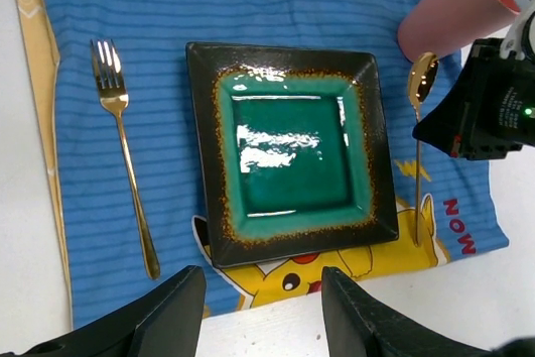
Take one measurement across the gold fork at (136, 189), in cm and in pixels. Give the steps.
Physical size ~ 21.4 cm
Endpoints: (100, 40), (157, 277)
Size in pixels = sqrt((157 - 100)**2 + (277 - 40)**2) = 244 px
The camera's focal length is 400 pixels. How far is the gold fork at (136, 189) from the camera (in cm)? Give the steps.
Depth = focal length * physical size / size in pixels = 400 * 21.4 / 244 = 35.1 cm
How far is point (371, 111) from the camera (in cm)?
42.8
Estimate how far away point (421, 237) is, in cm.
45.1
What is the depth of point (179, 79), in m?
0.37
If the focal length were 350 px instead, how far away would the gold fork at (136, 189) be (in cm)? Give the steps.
Depth = focal length * physical size / size in pixels = 350 * 21.4 / 244 = 30.7 cm
